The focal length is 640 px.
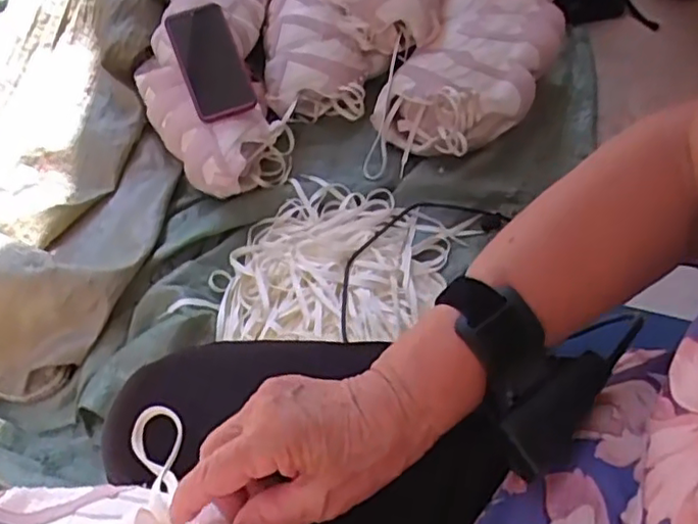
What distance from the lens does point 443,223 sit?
0.90 m

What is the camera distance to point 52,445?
2.435ft

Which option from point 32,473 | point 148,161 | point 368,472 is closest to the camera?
point 368,472

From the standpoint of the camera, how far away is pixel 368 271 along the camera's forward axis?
0.82m

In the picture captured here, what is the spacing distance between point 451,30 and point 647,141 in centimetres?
66.3

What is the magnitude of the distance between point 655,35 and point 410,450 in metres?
1.04

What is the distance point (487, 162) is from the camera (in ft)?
3.03

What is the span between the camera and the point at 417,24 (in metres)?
0.92

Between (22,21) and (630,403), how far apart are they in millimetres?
992

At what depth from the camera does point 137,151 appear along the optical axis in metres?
0.92

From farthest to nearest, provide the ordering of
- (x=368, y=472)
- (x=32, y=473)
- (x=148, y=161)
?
1. (x=148, y=161)
2. (x=32, y=473)
3. (x=368, y=472)

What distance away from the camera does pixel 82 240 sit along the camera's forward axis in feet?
2.75

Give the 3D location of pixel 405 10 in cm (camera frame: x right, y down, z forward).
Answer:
(8.1, -35.9, 89.8)

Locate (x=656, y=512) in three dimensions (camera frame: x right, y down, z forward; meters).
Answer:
(0.114, 0.093, 0.248)

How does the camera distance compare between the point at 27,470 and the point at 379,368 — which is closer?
the point at 379,368

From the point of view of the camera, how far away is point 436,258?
0.88 m

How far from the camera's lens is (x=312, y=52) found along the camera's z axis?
89.8 cm

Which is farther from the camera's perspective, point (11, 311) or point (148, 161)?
point (148, 161)

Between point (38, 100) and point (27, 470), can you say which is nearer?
point (27, 470)

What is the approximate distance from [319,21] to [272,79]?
115 mm

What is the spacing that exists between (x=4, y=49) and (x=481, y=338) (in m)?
0.92

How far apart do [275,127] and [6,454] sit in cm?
52.5

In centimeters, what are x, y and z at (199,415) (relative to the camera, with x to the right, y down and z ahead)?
(-11.1, 11.3, 48.2)
